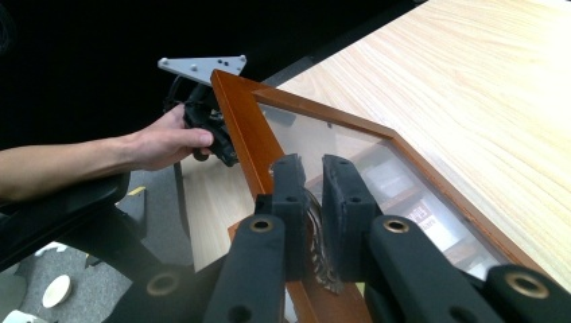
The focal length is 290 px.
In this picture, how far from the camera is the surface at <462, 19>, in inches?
I'd say 17.7 in.
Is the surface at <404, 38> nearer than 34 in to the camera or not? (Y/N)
Y
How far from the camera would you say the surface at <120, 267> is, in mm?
Approximately 507 mm.
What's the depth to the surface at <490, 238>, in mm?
224 mm or so.
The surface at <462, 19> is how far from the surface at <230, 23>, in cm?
They're about 57.0 cm apart.
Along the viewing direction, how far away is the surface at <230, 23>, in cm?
79.7 cm from the camera.
